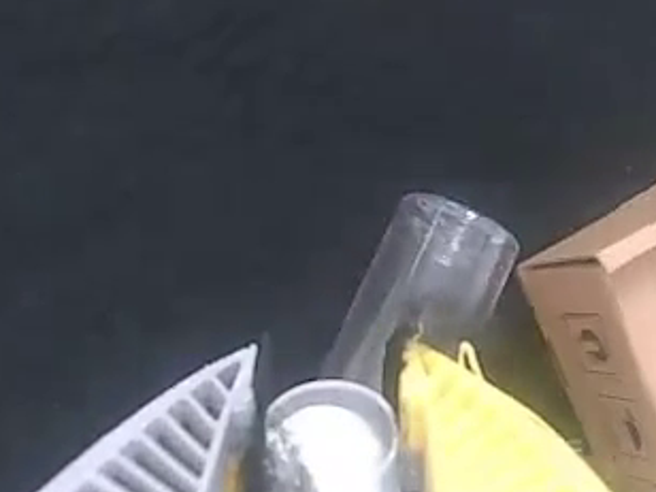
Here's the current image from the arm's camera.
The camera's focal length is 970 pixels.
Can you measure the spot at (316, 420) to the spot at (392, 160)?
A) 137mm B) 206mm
B
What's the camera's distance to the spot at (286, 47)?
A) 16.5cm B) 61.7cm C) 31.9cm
C
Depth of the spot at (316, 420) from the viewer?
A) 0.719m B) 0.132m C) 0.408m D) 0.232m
B
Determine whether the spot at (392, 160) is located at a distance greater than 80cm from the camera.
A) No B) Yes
A
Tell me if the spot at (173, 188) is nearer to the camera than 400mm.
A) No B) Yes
B
